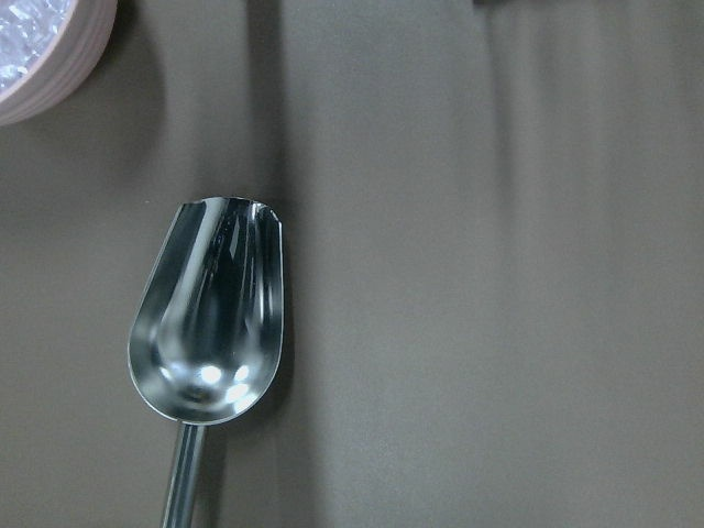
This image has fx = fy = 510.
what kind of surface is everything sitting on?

A plain, smooth grey surface with some soft shadows across it.

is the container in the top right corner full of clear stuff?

The container with the clear stuff is in the top left corner, not the top right.

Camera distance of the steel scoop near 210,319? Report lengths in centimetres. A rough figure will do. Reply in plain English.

The steel scoop near 210,319 appears at a camera distance of 33 centimetres.

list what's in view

metal scoop, part of a pale pinkish container with clear contents, dark thing at top edge

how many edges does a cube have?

12 edges

